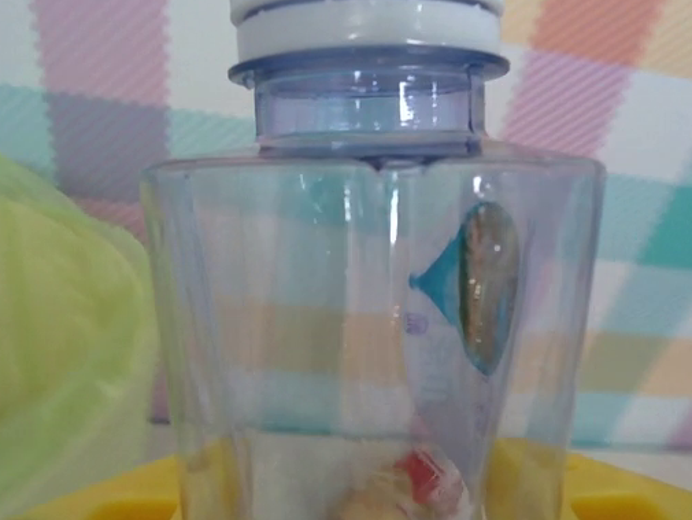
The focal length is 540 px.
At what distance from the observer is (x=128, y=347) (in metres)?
0.256

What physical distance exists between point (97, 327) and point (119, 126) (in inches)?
6.26

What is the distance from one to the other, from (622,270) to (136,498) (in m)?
0.539

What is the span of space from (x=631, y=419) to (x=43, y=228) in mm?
653

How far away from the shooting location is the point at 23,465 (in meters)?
0.201

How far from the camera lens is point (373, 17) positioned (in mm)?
61

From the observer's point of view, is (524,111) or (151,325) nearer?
(151,325)

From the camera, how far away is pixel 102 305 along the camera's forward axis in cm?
33.4

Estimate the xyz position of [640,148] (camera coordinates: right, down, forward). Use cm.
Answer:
(25.1, -9.5, 44.8)

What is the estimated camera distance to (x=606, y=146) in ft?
1.458

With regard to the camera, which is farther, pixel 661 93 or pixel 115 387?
pixel 661 93

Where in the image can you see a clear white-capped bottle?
(372, 290)

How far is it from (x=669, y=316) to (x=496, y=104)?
318 millimetres

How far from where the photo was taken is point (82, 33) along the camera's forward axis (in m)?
0.381

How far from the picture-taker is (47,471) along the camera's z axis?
0.201m

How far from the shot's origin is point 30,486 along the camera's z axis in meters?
0.196

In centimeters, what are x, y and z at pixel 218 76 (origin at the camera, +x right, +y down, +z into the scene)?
(-9.4, -13.6, 40.1)

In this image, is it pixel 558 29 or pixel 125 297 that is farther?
pixel 558 29
